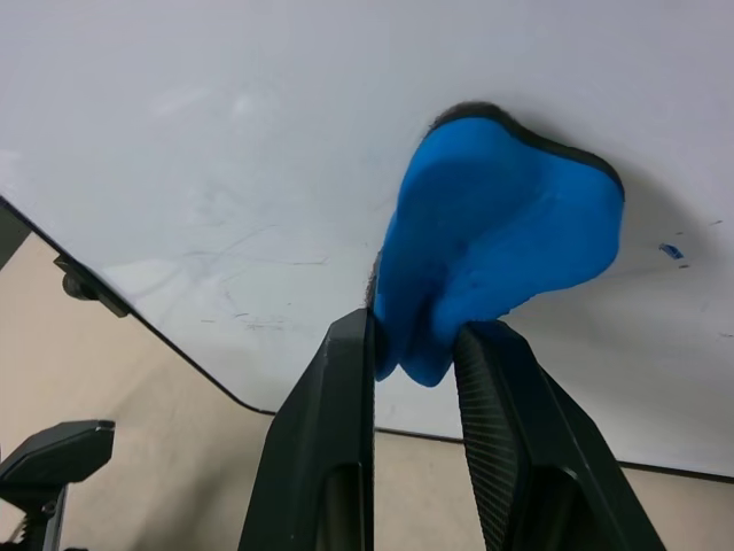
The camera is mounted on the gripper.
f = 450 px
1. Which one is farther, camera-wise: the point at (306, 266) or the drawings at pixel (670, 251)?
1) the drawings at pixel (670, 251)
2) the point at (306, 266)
2
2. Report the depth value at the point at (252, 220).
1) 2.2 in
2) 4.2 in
2
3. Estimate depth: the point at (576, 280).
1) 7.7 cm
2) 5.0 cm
1
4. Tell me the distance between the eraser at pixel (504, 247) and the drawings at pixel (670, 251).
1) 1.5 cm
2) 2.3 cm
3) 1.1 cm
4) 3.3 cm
4
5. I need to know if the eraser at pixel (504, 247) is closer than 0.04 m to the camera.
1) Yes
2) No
2
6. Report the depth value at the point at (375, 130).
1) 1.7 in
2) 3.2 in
2
